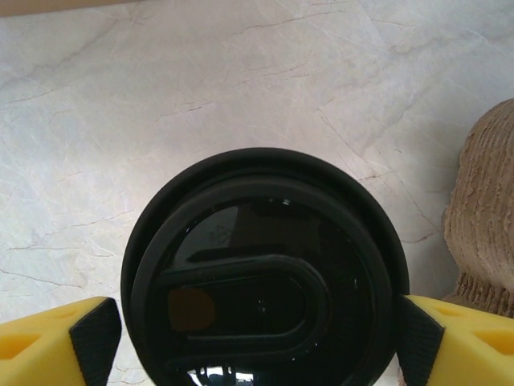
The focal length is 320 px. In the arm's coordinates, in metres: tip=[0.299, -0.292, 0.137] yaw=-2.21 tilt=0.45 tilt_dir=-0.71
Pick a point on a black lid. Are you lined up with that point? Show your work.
Black lid: pixel (265, 269)
Spot straight below the gripper: (255, 313)
Error right in the image ≈ 0.002 m
Error up in the image ≈ 0.014 m
Image right, in the arm's axes = (cos(yaw), sin(yaw)) = (cos(-2.21), sin(-2.21)) = (-0.597, -0.803)
Image up, in the arm's axes = (-sin(yaw), cos(yaw)) = (0.803, -0.597)
Move = error right × image right + error up × image up = 0.002 × (-0.597, -0.803) + 0.014 × (0.803, -0.597) = (0.010, -0.010) m
New position = tip + move = (0.299, -0.292) + (0.010, -0.010) = (0.309, -0.302) m
Length of the move = √(0.010² + (-0.010)²) = 0.014 m
Lined up (within 0.02 m)? 0.014 < 0.02, so yes
